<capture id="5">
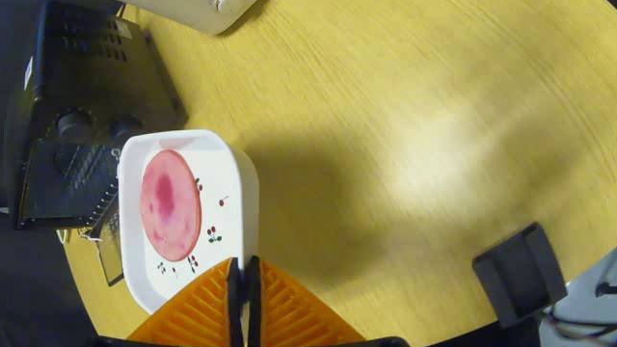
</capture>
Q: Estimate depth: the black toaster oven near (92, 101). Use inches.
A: 9.7 inches.
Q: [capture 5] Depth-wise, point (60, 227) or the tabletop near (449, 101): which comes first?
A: The tabletop near (449, 101).
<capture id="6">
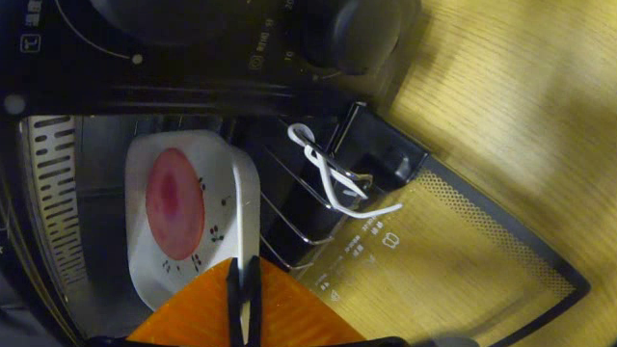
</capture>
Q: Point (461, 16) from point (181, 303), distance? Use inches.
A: 7.9 inches.
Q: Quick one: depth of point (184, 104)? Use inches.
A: 3.2 inches.
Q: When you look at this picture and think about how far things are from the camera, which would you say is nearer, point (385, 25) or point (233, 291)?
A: Point (385, 25).
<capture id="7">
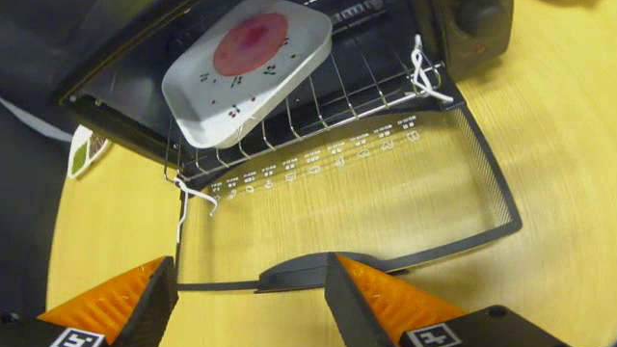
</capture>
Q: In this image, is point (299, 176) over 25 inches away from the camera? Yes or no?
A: No.
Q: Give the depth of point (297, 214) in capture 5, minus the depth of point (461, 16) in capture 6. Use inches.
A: 5.5 inches.
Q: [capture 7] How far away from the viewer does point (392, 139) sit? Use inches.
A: 9.7 inches.
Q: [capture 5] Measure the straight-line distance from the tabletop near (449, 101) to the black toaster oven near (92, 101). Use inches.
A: 12.8 inches.
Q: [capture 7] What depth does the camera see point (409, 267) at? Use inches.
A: 7.7 inches.
